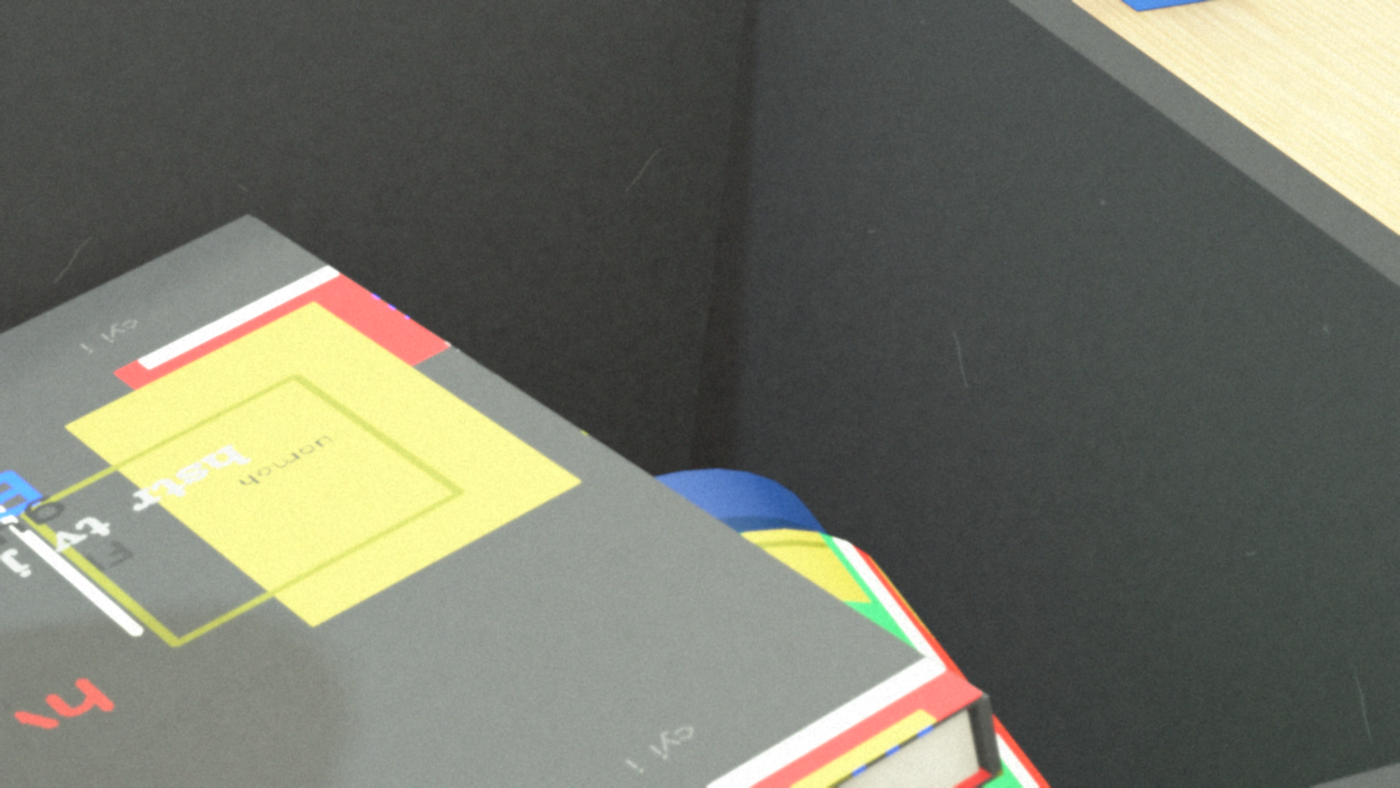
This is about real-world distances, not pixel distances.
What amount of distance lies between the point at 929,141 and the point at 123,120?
0.138m

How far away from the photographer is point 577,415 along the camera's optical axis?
73.7cm

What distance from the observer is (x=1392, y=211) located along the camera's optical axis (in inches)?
107.44

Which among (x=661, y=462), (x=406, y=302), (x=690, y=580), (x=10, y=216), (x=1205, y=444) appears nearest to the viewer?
(x=690, y=580)

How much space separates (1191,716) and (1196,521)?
34mm

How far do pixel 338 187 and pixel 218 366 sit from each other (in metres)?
0.086

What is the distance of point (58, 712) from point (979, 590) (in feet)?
0.650

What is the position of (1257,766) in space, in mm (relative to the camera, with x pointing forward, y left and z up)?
(610, -88, -59)

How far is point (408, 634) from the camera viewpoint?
0.530m

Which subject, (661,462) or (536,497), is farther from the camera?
(661,462)

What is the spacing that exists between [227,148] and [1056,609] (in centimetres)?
16.4

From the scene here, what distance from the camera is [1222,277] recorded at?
596mm

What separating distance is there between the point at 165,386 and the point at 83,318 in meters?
0.032

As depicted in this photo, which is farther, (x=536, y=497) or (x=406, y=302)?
(x=406, y=302)

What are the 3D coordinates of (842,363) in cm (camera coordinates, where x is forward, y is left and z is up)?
(70.0, -2.6, 0.6)

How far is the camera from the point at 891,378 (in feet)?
2.252

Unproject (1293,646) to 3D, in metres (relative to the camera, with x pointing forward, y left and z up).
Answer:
(0.596, -0.092, -0.039)

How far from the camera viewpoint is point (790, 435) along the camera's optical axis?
721mm

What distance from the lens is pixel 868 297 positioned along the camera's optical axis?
0.689 metres

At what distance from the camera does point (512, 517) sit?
1.804 ft

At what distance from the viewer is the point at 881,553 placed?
0.700 metres

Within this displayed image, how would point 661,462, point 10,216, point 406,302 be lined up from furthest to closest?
point 661,462 > point 406,302 > point 10,216
